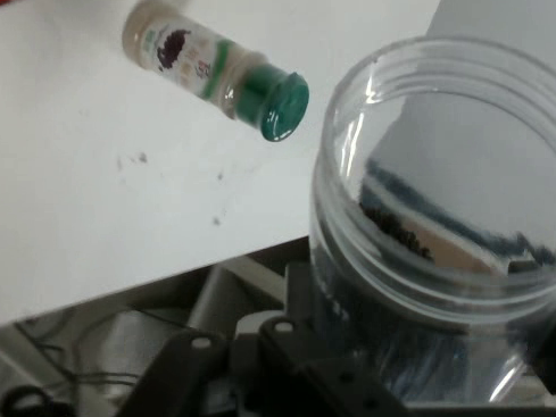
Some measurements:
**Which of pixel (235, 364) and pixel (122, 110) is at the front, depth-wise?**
Pixel (235, 364)

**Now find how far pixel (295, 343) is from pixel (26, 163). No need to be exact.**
Approximately 28 centimetres

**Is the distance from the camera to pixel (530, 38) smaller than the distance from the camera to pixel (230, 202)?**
No

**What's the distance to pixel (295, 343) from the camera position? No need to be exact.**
Approximately 13 centimetres

